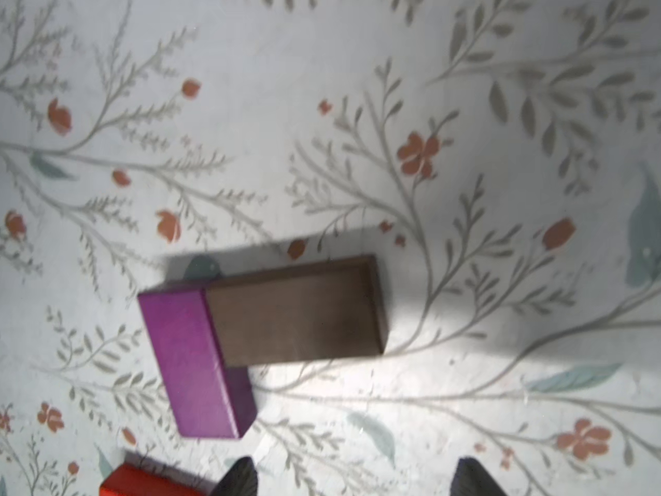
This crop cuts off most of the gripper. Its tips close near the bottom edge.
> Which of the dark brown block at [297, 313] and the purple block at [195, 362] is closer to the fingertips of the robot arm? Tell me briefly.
I'd say the dark brown block.
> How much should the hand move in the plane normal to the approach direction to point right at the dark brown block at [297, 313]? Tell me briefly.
You'd move 2.2 cm to the left and 2.7 cm up.
